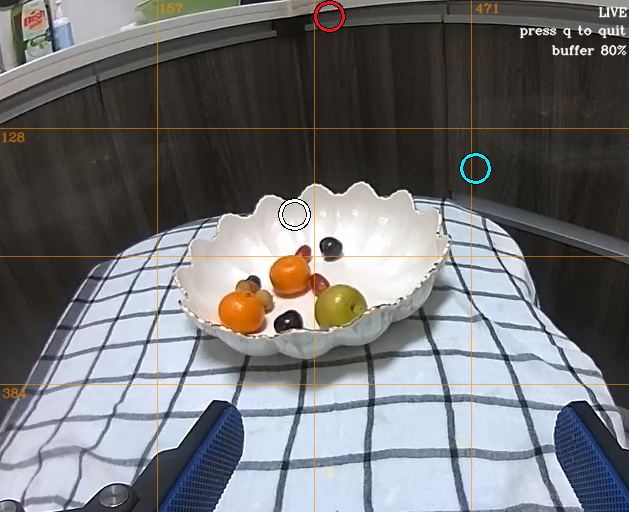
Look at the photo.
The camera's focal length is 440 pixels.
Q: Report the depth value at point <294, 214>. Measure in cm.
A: 56.8 cm
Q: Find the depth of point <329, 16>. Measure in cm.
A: 80.1 cm
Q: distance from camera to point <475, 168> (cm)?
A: 71.0 cm
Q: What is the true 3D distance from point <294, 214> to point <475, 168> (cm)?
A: 34.6 cm
